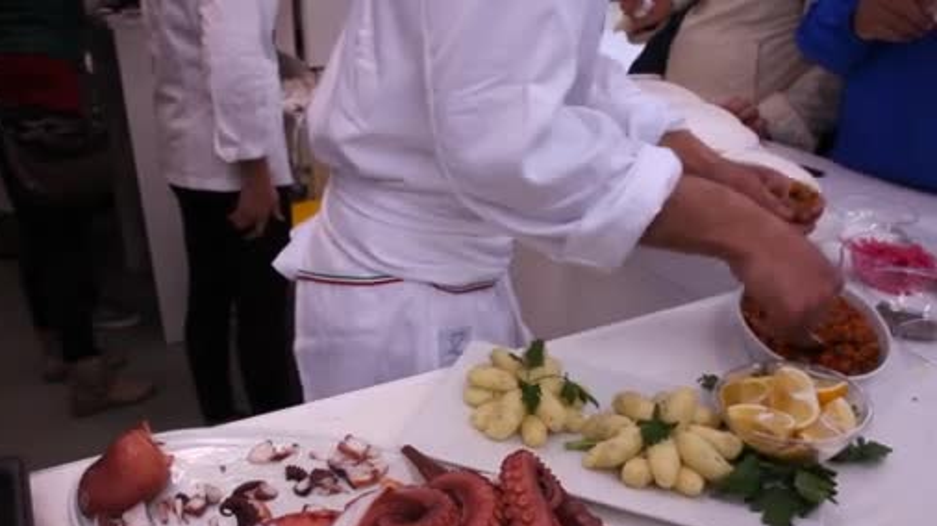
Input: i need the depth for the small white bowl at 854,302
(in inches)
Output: It's about 55.6in away.
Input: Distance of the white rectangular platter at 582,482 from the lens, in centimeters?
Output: Maybe 114.5cm.
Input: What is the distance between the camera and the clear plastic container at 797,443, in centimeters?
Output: 111.9cm.
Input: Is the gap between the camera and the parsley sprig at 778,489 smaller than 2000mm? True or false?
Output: True.
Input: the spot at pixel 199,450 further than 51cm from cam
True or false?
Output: True.
